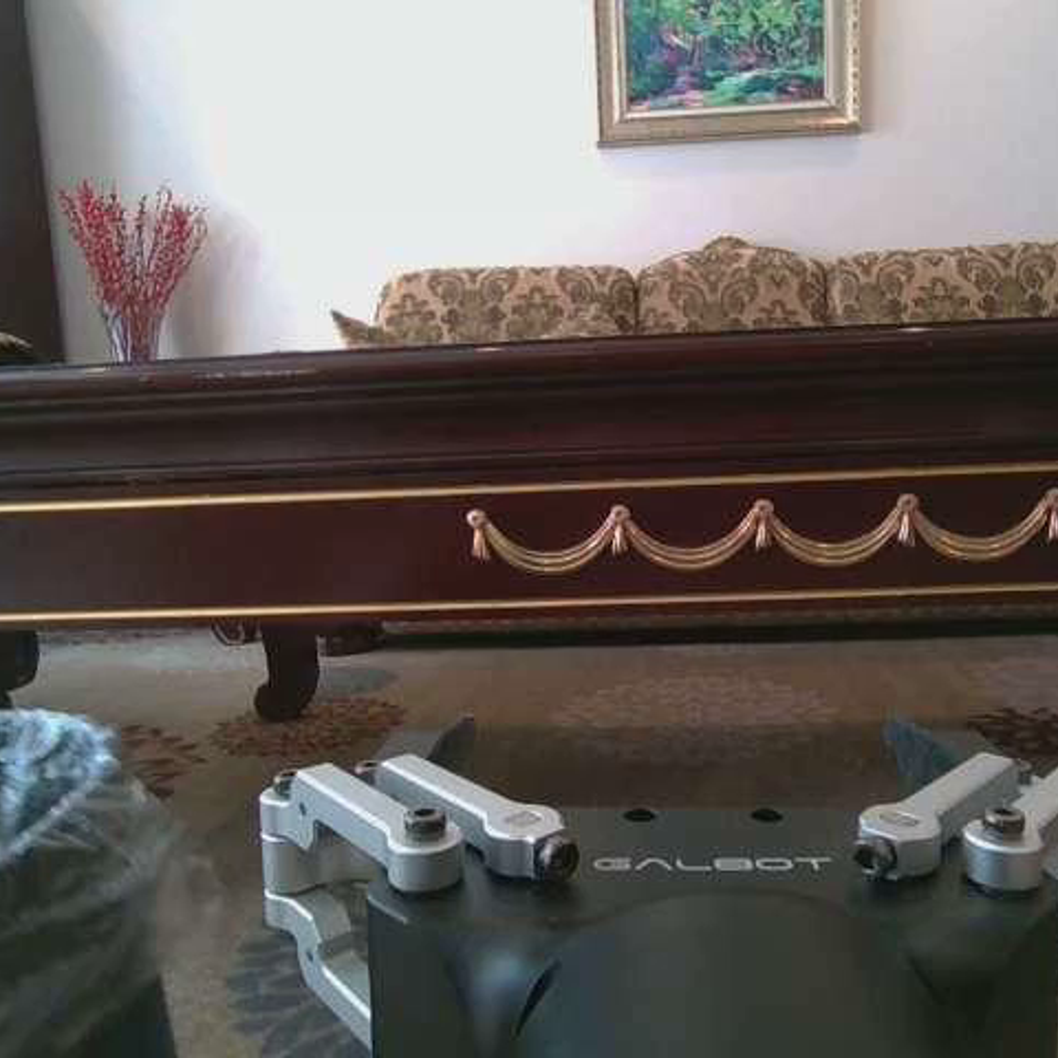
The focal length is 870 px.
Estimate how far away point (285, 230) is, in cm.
272.4
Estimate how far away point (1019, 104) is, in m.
2.54
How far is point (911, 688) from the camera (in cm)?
146.5
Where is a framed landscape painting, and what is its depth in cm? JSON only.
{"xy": [686, 67], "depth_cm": 258.6}
